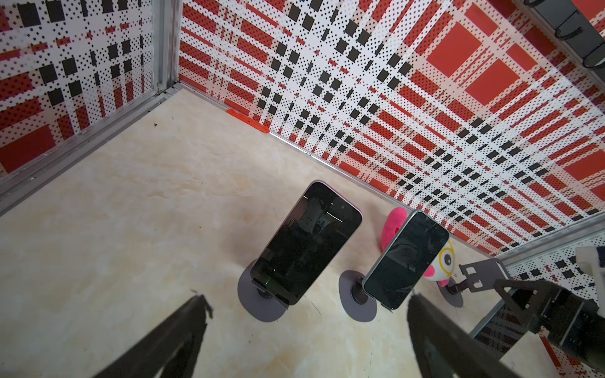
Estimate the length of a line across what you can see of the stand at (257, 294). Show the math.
True size ≈ 7.8 cm
Edge pixels: (242, 274), (276, 320)
Size in the image = √((276 − 242)² + (320 − 274)²) = 57 px
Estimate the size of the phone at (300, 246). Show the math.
True size ≈ 14.6 cm
Edge pixels: (266, 290), (341, 196)
Size in the image = √((341 − 266)² + (290 − 196)²) = 120 px
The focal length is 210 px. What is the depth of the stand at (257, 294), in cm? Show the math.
Distance = focal length × true size / size in the image = 210 × 7.8 / 57 = 28.7 cm
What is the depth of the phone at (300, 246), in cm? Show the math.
Distance = focal length × true size / size in the image = 210 × 14.6 / 120 = 25.6 cm
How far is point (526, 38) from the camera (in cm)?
39.3
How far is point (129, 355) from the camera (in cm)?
6.3
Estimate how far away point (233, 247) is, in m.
0.336
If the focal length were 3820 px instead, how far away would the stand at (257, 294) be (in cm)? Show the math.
Distance = focal length × true size / size in the image = 3820 × 7.8 / 57 = 522.7 cm
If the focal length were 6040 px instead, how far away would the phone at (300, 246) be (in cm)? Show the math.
Distance = focal length × true size / size in the image = 6040 × 14.6 / 120 = 734.9 cm
